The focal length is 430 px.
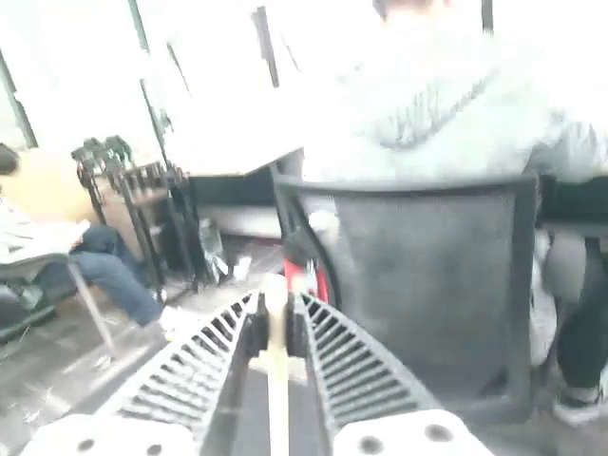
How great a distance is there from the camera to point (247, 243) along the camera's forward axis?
2972 mm

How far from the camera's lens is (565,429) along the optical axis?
123.1 centimetres

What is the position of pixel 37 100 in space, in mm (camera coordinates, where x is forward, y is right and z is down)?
(2838, -1708, -802)

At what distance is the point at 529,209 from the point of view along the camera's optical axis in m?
0.545

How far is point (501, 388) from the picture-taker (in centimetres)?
72.2

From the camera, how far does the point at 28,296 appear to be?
193.4 centimetres

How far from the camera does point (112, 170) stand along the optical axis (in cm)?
235.7

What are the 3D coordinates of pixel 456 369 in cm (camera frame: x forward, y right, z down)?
(74.5, 27.2, 25.2)

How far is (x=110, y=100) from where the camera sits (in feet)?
9.080

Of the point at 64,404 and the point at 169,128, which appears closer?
the point at 64,404

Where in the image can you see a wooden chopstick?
(276,400)

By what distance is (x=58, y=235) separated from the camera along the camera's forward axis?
1.910m

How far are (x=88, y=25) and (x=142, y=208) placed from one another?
121.2 centimetres

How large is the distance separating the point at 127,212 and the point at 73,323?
67.5cm

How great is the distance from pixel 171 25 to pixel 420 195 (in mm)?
2366

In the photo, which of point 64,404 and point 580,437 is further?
point 64,404

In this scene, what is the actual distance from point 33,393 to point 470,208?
2.025 meters
